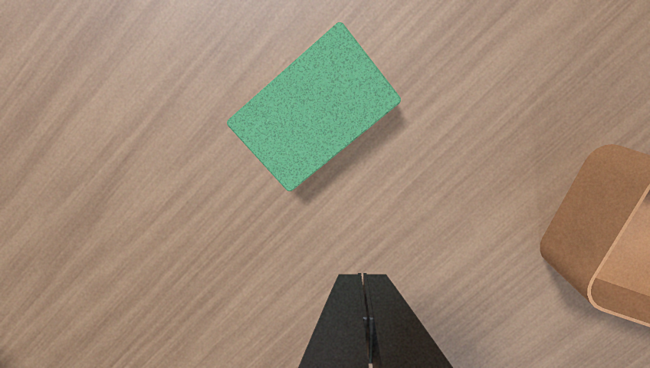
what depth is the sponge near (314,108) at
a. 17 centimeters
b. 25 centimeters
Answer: b
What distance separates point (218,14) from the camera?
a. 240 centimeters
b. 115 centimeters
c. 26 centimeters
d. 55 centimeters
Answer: c
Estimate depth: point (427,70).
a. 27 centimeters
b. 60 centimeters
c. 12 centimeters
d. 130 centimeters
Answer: a
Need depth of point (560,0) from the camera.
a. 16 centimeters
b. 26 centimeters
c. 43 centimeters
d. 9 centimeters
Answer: b
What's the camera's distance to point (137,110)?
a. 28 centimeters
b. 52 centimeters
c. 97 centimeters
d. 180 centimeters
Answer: a
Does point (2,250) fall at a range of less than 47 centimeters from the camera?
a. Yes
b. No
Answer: a
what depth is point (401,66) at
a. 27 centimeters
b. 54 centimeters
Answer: a
